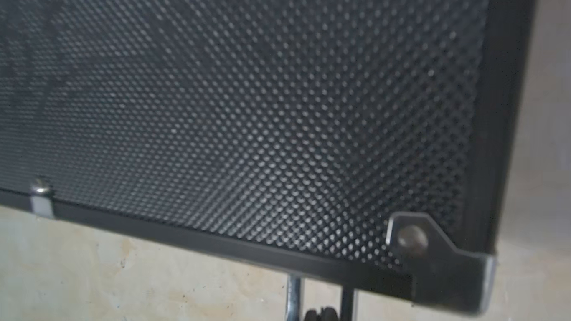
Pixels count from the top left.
Prompt: Quick one: lateral offset from the jaws to the chrome loop-shaped fitting seen at (295,306)? Reply in plain English.
Response: The left-right offset of the chrome loop-shaped fitting seen at (295,306) with respect to the end effector is 12 mm left.

Prompt: remaining TCP advance to the chrome loop-shaped fitting seen at (295,306)? Reply in plain English.
Response: Only counting the approach direction, the chrome loop-shaped fitting seen at (295,306) is forward of the fingertip plane by 6 mm.

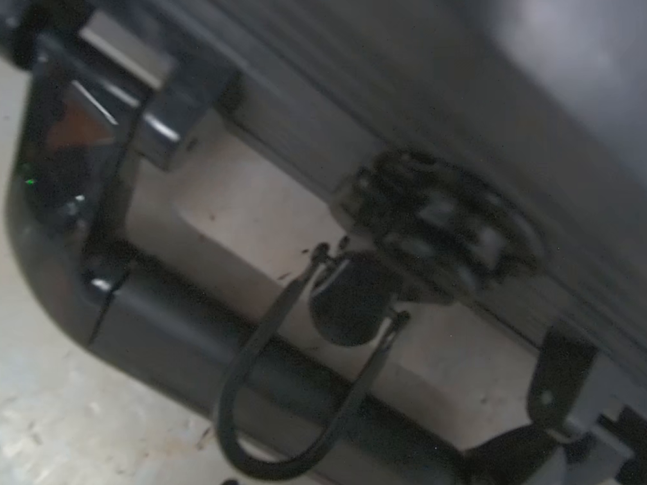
Prompt: Quick one: lateral offset from the jaws to the black carry handle seen at (182,327)? Reply in plain English.
Response: The left-right offset of the black carry handle seen at (182,327) with respect to the end effector is 38 mm left.

Prompt: remaining TCP advance to the black carry handle seen at (182,327)? Reply in plain English.
Response: Only counting the approach direction, the black carry handle seen at (182,327) is forward of the fingertip plane by 9 mm.

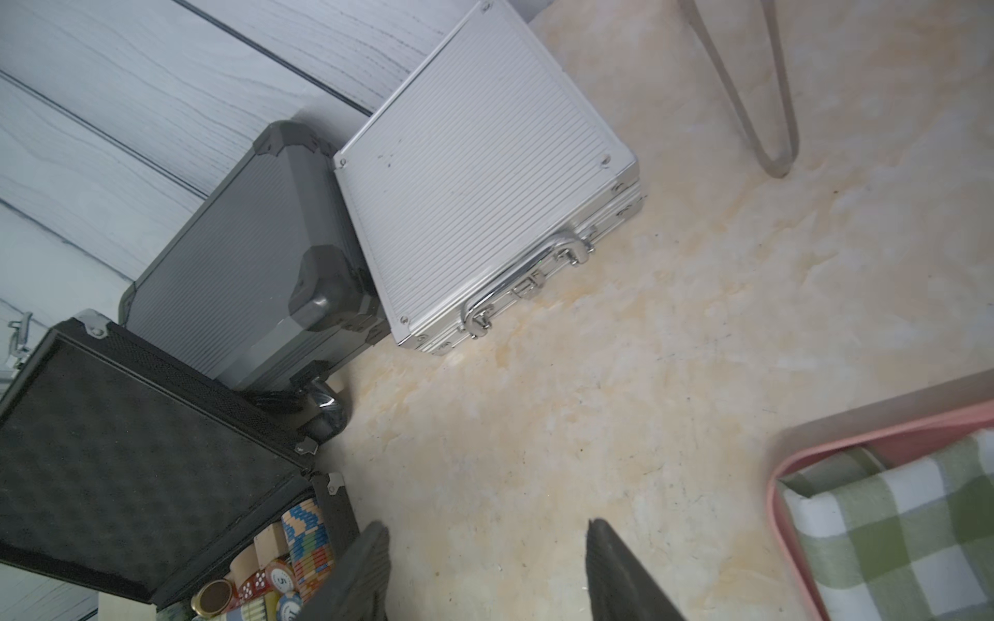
Prompt: Quick one: lateral offset from the jaws to the pink tray seen at (774,484)? Reply in plain English.
Response: The left-right offset of the pink tray seen at (774,484) with respect to the end effector is 159 mm right.

Prompt: remaining TCP advance to the pink tray seen at (774,484)? Reply in plain English.
Response: Only counting the approach direction, the pink tray seen at (774,484) is forward of the fingertip plane by 77 mm.

